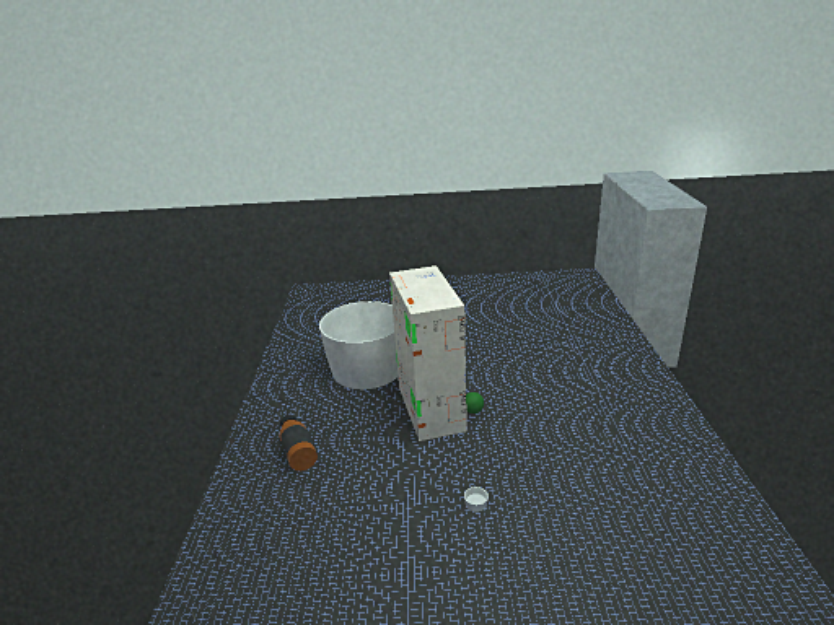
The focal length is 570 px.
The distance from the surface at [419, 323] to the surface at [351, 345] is 23.9 cm.
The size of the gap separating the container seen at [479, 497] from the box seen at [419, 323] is 14.4 cm.
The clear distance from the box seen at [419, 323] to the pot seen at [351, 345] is 1.6 cm.
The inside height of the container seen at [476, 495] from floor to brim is 1.2 cm.
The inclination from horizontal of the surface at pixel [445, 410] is 90°.
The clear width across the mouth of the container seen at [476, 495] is 3.3 cm.
